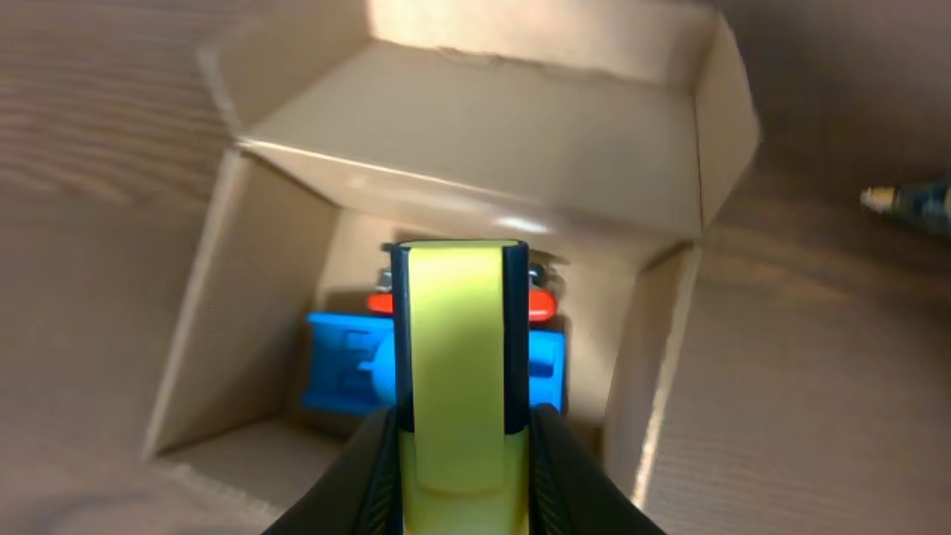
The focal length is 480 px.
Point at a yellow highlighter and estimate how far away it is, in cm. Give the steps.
Pixel: (461, 281)
Edge pixels: (397, 387), (526, 387)
Apparent size = 526 - 397 = 129 px
True size: about 2.2 cm
Distance from the camera = focal length * true size / apparent size = 480 * 2.2 / 129 = 8.2 cm
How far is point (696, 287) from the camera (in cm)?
26.1
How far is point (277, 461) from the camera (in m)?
0.22
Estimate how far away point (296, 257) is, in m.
0.27
